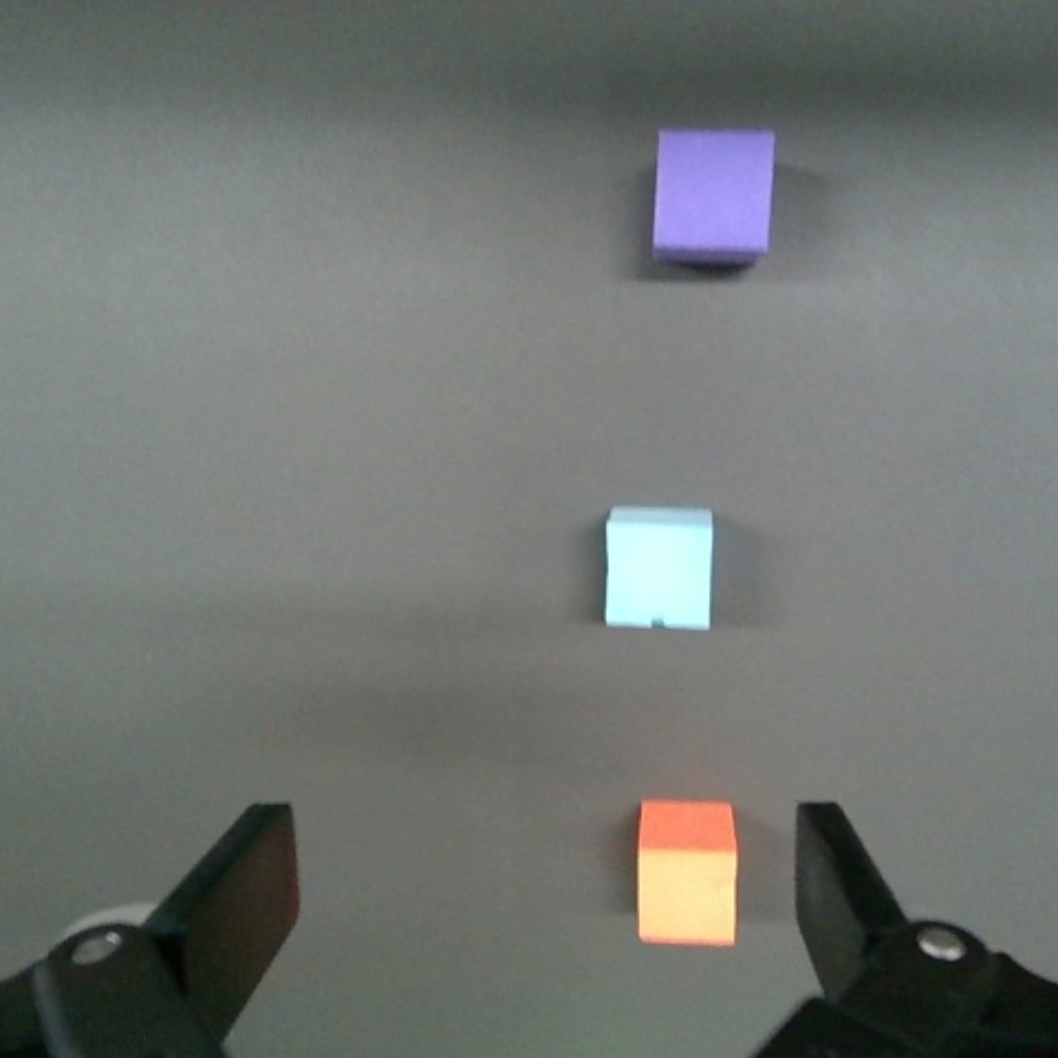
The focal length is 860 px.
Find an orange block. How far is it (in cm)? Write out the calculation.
Location: (684, 836)
Edge pixels: (686, 803), (686, 944)
Apparent span = 944 - 803 = 141 px
Physical span ~ 8.6 cm
Distance from the camera = focal length * physical span / apparent span = 860 * 8.6 / 141 = 52.5 cm
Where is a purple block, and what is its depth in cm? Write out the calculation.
Location: (715, 170)
Edge pixels: (710, 262), (717, 130)
Apparent span = sqrt((717 - 710)**2 + (262 - 130)**2) = 132 px
Physical span ~ 6.8 cm
Distance from the camera = focal length * physical span / apparent span = 860 * 6.8 / 132 = 44.3 cm
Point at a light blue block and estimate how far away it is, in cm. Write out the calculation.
Location: (660, 545)
Edge pixels: (610, 566), (711, 569)
Apparent span = sqrt((711 - 610)**2 + (569 - 566)**2) = 101 px
Physical span ~ 5.8 cm
Distance from the camera = focal length * physical span / apparent span = 860 * 5.8 / 101 = 49.4 cm
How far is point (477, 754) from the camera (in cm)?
58.9
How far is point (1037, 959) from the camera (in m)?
0.576
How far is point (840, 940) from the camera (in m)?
0.121
